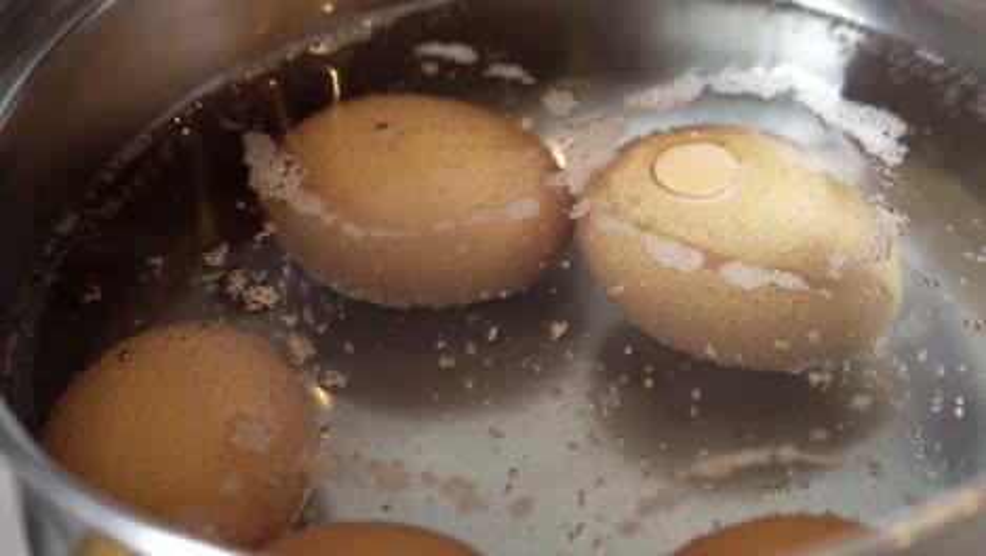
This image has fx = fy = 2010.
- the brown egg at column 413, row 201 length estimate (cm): 6
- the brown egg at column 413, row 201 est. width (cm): 4
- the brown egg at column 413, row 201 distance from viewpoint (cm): 36
